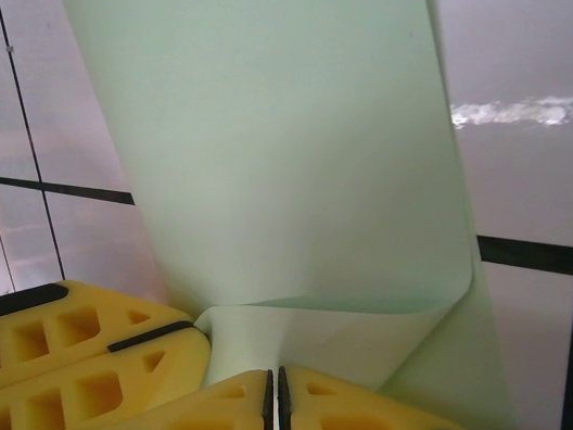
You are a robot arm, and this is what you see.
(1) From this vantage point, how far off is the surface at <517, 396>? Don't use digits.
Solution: Seven centimetres.
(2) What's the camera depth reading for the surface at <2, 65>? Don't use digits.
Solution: Eighteen centimetres.
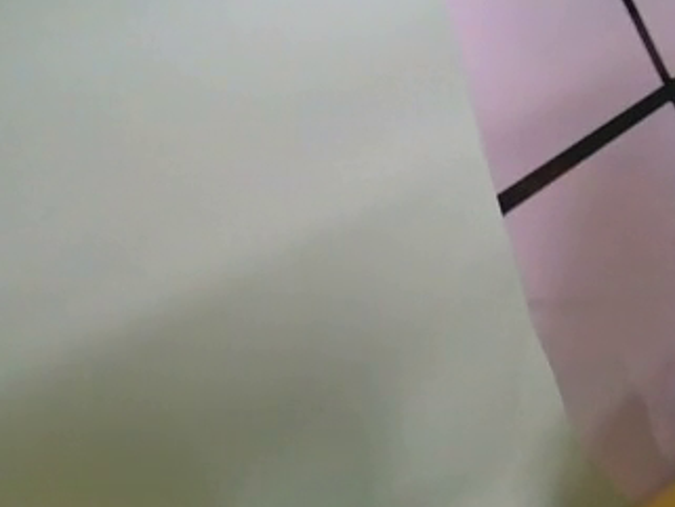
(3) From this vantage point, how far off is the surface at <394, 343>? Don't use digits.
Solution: Fourteen centimetres.
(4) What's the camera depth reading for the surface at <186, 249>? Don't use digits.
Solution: Twelve centimetres.
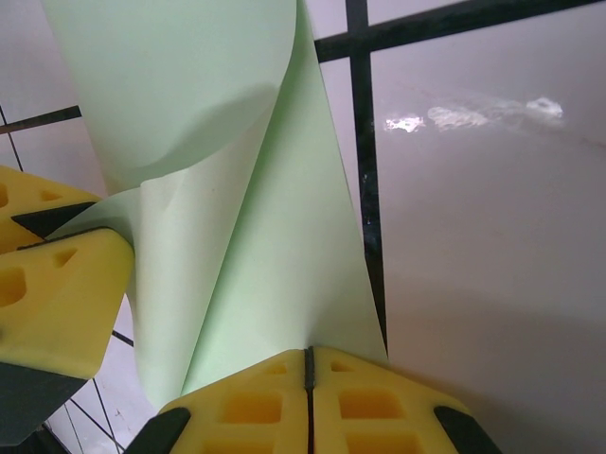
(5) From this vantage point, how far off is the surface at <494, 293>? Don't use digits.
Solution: Six centimetres.
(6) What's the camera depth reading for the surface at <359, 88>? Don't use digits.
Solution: Six centimetres.
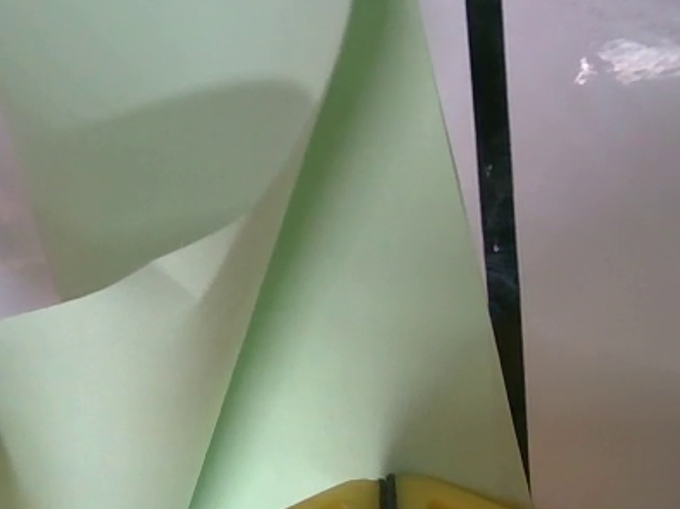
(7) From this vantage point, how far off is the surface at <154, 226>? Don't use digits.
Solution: Eleven centimetres.
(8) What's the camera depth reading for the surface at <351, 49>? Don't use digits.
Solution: Eight centimetres.
